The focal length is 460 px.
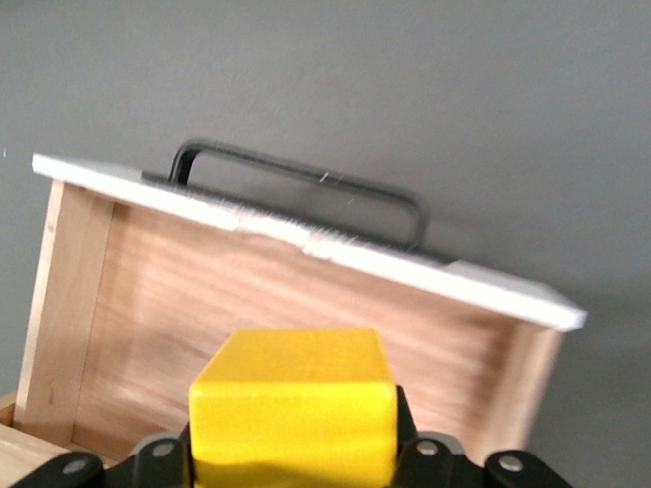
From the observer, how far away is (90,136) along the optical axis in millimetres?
457

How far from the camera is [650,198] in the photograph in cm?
35.9

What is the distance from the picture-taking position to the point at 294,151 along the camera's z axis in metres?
0.415

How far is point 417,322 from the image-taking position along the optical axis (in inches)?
11.63

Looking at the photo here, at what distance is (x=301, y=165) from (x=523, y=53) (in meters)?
0.203

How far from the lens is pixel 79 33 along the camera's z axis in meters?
0.444

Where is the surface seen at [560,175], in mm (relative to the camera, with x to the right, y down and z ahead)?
(192, -56, 371)

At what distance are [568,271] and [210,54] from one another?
0.368 metres

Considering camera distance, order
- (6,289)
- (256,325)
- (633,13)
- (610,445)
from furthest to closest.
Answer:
(6,289), (610,445), (633,13), (256,325)

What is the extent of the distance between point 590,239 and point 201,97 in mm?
363

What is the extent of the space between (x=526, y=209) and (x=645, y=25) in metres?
0.159

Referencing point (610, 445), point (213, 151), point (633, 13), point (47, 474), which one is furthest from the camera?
point (610, 445)

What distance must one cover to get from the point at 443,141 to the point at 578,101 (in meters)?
0.108

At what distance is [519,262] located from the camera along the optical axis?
0.387m

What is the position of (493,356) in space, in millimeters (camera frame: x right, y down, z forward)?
(107, 72, 286)

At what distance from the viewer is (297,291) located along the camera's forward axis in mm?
312

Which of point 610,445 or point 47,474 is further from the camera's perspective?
point 610,445

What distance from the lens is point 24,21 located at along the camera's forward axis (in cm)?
45.5

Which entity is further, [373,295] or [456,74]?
[456,74]

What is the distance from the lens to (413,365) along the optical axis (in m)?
0.299

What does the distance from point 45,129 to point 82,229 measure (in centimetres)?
21.6

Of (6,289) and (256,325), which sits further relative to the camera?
(6,289)

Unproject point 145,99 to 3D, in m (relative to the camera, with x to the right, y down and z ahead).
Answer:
(-0.173, -0.139, 0.438)
